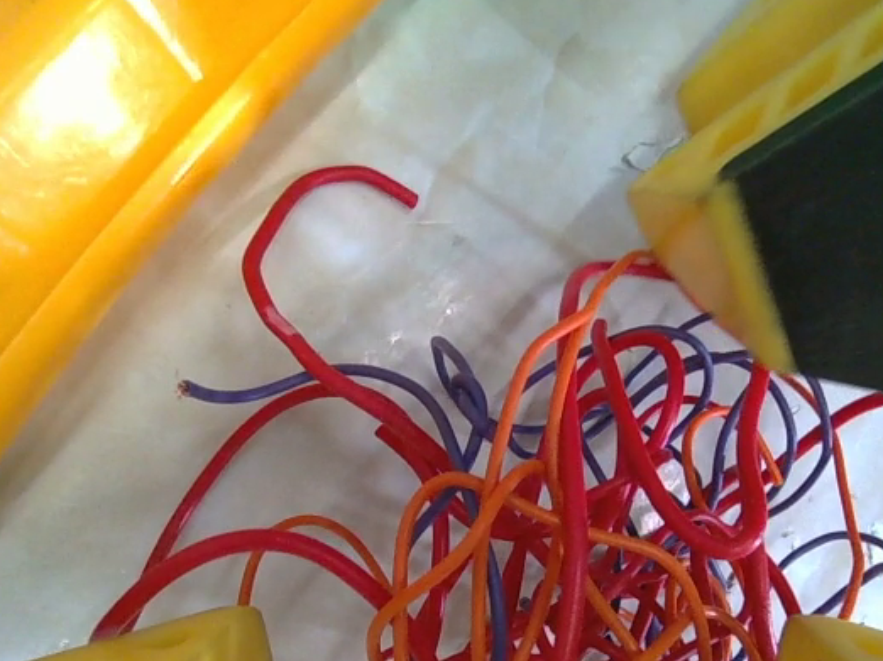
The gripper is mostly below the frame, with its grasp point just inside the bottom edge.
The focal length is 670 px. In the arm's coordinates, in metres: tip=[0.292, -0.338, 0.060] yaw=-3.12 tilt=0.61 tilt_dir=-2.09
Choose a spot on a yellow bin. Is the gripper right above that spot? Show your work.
Yellow bin: pixel (126, 93)
Where the gripper would land: (524, 645)
Offset right in the picture: about -0.052 m
Offset up in the picture: about 0.072 m
Picture right, in the arm's axes = (cos(yaw), sin(yaw)) = (cos(-3.12), sin(-3.12)) = (-1.000, -0.022)
Picture up, in the arm's axes = (-sin(yaw), cos(yaw)) = (0.022, -1.000)
Move = offset right * picture right + offset up * picture up = -0.052 * (-1.000, -0.022) + 0.072 * (0.022, -1.000) = (0.054, -0.071) m
New position = tip + move = (0.292, -0.338) + (0.054, -0.071) = (0.346, -0.409) m
Distance to move = sqrt(0.054^2 + (-0.071)^2) = 0.089 m
Lined up (within 0.02 m)? 0.089 >= 0.02, so no
